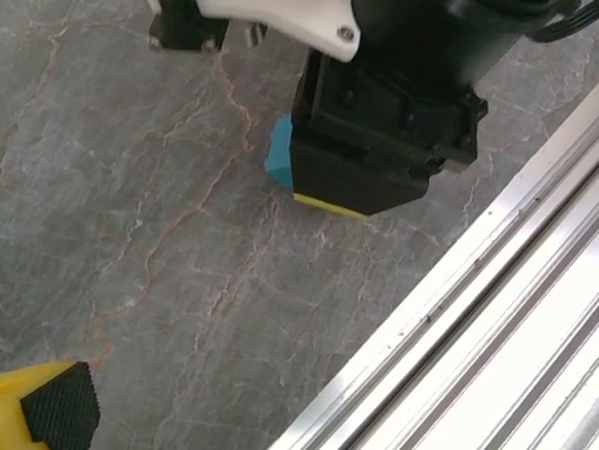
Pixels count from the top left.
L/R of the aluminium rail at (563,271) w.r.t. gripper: Right
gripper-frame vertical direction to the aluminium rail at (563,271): Down
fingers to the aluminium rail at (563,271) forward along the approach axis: 6.9 in
